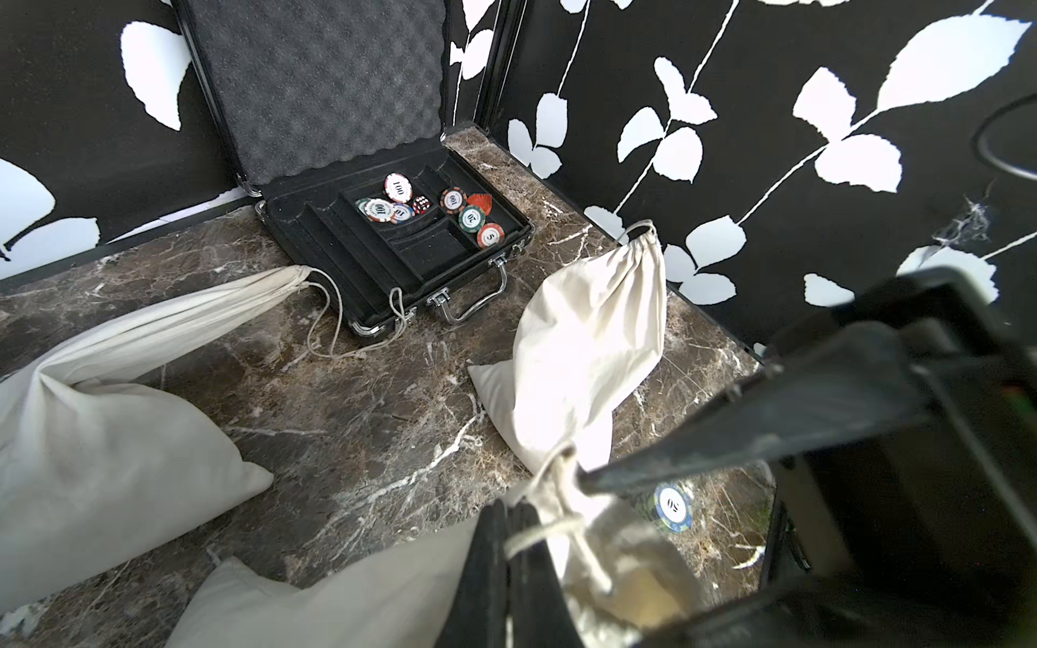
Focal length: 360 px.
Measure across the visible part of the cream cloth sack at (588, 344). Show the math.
True span ≈ 13.5 cm
Opposite edges: (533, 296), (636, 386)
Span in the image = sqrt((636 - 533)^2 + (386 - 296)^2) = 137 px
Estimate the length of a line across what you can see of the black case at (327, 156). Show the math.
True span ≈ 29.1 cm
Opposite edges: (244, 188), (442, 113)
Span in the image = sqrt((442 - 244)^2 + (188 - 113)^2) = 212 px
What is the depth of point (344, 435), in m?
0.343
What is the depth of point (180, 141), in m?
0.389
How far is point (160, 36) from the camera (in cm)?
32.7
